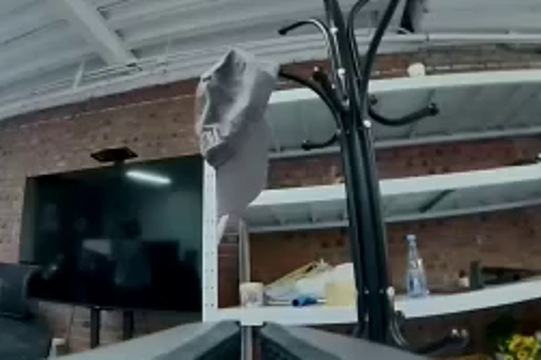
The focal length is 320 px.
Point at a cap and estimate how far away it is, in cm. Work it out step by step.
Pixel: (236, 108)
Edge pixels: (196, 134), (267, 140)
Size in pixels = √((267 - 196)² + (140 - 134)²) = 71 px
Physical size ≈ 10.7 cm
Depth = focal length × physical size / size in pixels = 320 × 10.7 / 71 = 48.2 cm
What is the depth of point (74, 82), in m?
2.344
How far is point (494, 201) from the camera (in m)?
1.406
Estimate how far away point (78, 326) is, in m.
1.726
